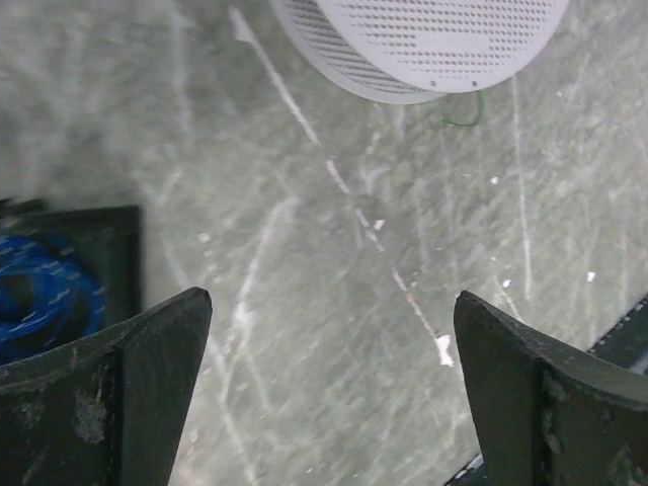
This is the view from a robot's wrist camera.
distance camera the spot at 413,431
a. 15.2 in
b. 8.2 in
a
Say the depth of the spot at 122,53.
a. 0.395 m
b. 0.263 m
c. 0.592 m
b
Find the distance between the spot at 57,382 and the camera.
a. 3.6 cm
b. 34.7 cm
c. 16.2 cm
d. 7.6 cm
d
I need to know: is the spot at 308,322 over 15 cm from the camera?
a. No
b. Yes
b
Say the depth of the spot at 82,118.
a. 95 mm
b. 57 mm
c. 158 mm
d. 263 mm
d
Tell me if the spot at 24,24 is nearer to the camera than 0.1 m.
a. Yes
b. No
b
